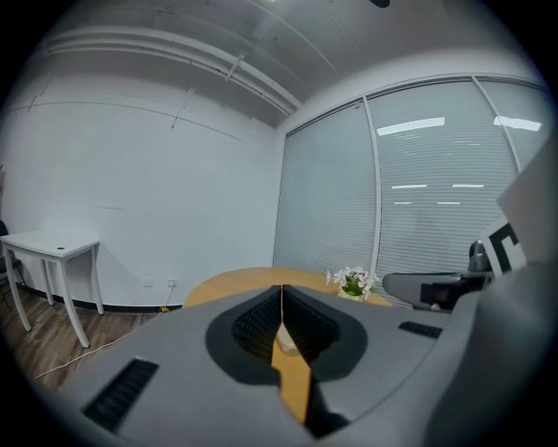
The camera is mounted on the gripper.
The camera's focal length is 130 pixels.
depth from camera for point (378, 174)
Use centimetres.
77.4 centimetres
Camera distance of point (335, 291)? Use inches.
25.3 inches
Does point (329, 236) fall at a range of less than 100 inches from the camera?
yep
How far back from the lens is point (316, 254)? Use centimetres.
110.5 centimetres
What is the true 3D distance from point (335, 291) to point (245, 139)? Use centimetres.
183.9 centimetres
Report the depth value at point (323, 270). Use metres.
1.026 metres
